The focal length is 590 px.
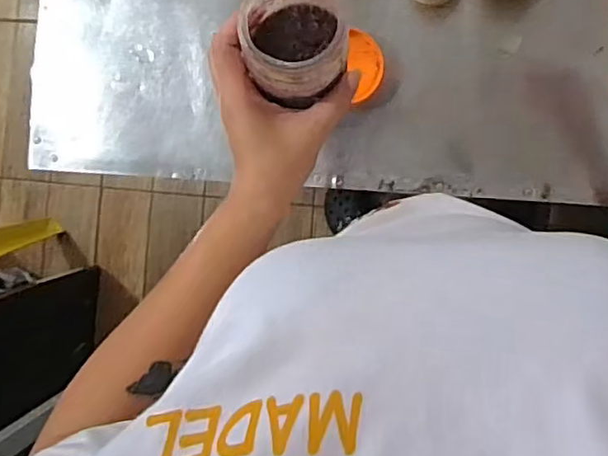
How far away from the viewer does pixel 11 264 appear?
1.669 metres

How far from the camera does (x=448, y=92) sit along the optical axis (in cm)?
54.9

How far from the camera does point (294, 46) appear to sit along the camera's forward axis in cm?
41.3

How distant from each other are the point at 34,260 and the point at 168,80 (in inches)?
47.29

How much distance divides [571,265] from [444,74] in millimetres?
331

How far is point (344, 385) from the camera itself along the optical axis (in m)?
0.253

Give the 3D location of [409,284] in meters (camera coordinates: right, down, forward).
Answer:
(0.049, 0.023, 0.270)

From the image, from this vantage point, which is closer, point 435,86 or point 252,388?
point 252,388

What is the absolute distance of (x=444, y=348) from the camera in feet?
0.836

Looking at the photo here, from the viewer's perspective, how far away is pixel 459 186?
0.559 metres

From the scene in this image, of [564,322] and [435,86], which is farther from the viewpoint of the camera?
[435,86]

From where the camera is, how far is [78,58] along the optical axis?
0.631m

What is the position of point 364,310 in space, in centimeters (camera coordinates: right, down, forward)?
(2.8, 3.3, 26.5)

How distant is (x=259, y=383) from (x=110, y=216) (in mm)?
1439

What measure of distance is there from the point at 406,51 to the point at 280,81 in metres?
0.232

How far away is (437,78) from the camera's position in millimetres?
550

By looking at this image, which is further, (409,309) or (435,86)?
(435,86)

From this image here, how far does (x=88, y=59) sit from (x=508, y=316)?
53.5cm

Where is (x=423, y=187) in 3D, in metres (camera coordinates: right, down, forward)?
(0.120, -0.043, 0.569)

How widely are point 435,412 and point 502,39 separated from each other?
408 mm

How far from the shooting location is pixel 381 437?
0.793 feet
